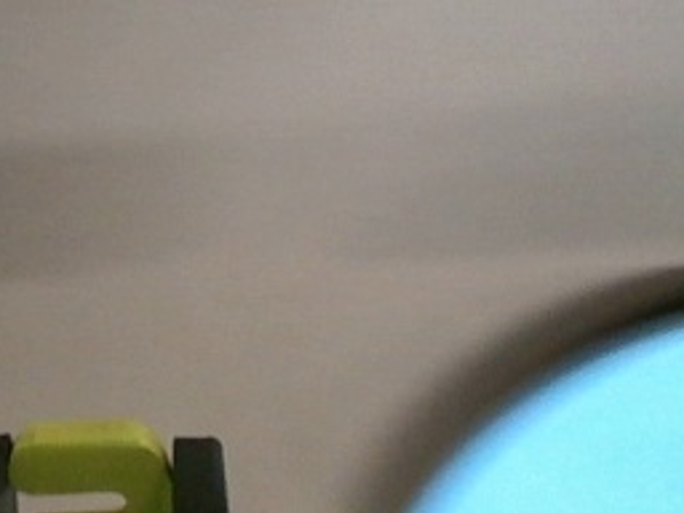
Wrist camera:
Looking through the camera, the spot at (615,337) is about 11.4 inches away.
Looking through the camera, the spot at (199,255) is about 10.3 inches away.
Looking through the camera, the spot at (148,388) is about 11.0 inches away.
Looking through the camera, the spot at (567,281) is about 11.0 inches away.
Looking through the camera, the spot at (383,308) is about 10.9 inches away.
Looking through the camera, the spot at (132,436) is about 5.7 inches away.
